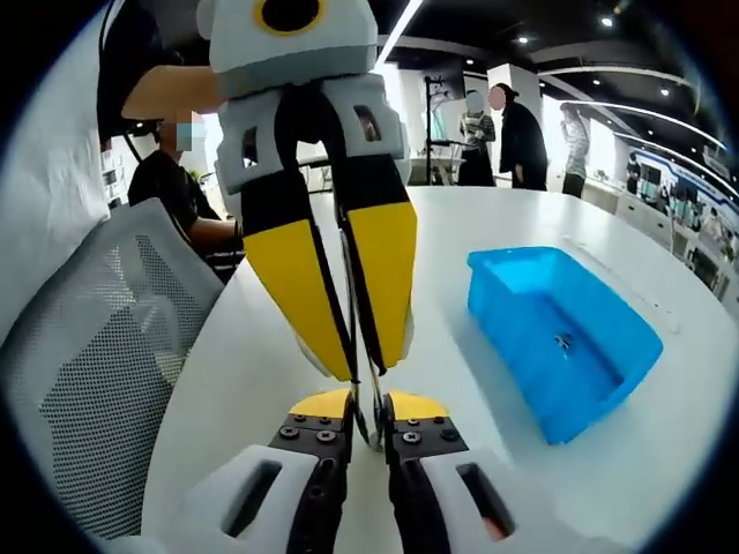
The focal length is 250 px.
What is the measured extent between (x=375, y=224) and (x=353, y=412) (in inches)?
3.07

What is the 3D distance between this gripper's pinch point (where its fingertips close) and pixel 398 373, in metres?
0.041

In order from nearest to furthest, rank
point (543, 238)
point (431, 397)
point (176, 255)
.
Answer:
1. point (431, 397)
2. point (176, 255)
3. point (543, 238)

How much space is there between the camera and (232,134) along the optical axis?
7.7 cm

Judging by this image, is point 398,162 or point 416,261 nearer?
point 398,162

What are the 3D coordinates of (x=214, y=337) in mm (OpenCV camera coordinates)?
(-151, 53, 198)

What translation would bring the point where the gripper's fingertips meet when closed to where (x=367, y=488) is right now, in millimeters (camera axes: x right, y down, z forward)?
(-5, 47, -31)

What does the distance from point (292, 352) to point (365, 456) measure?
0.102 meters

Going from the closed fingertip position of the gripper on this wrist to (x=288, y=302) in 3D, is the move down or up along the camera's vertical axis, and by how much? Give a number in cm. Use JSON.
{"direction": "up", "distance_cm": 5.6}

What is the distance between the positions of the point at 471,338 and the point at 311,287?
16.2 centimetres

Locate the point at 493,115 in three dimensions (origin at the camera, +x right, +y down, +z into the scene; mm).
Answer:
(2194, -2971, 3197)

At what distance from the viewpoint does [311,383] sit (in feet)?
0.520

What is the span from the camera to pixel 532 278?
8.53 inches

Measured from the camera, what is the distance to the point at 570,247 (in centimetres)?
32.2

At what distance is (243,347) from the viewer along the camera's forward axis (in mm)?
188

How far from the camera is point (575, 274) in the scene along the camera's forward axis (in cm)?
17.9

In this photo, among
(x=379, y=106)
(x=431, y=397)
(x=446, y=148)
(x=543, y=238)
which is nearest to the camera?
(x=379, y=106)

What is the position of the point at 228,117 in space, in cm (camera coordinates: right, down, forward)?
(-6.5, -7.6, 7.9)

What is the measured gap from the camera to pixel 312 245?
67 mm

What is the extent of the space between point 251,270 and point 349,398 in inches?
10.73

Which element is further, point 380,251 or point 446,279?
point 446,279

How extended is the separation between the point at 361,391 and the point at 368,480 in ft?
0.205

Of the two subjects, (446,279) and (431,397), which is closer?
(431,397)

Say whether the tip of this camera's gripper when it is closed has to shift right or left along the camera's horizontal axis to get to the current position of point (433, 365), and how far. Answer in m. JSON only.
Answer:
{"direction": "right", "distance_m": 0.042}

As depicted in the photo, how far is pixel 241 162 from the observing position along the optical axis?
7.4cm

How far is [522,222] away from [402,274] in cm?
48.5

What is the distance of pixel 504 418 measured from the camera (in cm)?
12.1
